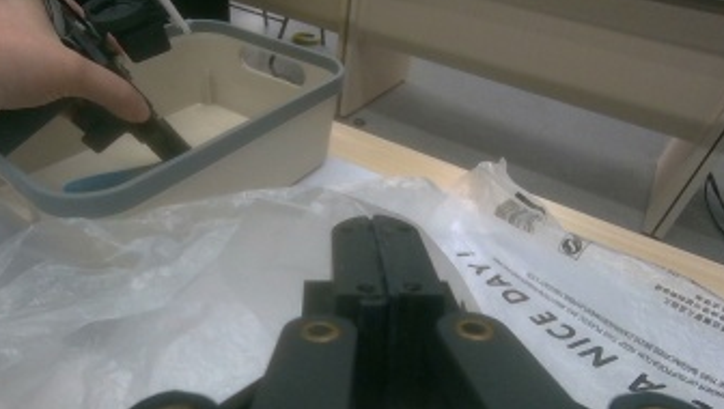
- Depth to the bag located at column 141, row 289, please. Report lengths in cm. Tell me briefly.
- Maybe 29.0 centimeters.
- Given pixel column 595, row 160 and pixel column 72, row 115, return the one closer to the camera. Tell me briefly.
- Pixel column 72, row 115 is in front.
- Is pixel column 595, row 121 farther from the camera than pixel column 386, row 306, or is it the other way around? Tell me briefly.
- Pixel column 595, row 121, I'd say.
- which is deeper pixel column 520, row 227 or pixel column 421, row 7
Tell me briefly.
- Probably pixel column 421, row 7.
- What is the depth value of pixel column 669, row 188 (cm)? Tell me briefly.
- That's 159.9 centimeters.
